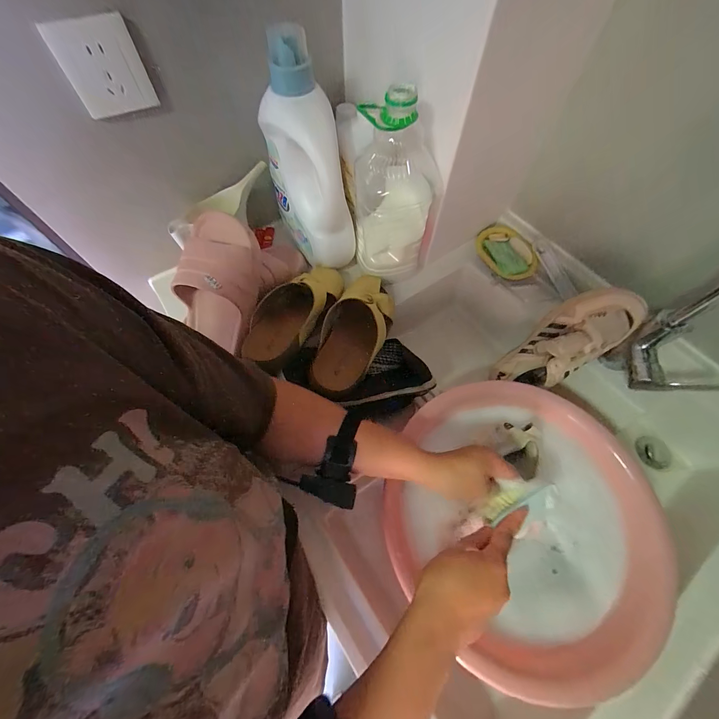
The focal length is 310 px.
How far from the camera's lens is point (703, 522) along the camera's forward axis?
1.512 feet

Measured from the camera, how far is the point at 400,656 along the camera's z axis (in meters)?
0.262

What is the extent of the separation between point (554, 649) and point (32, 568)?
0.514 m

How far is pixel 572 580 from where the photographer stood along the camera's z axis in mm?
421

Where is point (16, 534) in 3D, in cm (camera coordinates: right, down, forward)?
(-14.9, 7.6, 13.5)

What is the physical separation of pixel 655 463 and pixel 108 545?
2.664ft

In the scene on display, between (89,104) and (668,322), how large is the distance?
840mm

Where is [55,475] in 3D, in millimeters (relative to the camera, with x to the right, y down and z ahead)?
(-147, 56, 151)

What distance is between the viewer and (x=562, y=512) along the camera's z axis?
1.524 feet

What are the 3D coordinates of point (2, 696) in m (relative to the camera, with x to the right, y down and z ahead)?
(-0.137, 0.130, 0.120)

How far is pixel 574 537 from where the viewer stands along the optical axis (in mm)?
447

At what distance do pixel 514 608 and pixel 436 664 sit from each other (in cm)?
21.7

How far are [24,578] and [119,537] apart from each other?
34 millimetres

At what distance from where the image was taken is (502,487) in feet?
1.286

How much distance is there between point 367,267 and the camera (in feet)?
1.903

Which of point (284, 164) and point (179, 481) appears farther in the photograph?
point (284, 164)

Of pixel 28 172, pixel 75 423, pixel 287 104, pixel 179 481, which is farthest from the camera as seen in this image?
pixel 28 172

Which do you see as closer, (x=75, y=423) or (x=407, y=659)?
(x=75, y=423)

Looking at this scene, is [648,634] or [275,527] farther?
[648,634]

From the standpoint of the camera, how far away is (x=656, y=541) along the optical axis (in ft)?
1.332

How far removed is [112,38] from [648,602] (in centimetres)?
92.0

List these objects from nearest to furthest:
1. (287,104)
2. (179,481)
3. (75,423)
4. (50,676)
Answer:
1. (50,676)
2. (75,423)
3. (179,481)
4. (287,104)

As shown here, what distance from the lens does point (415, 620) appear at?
0.276 meters
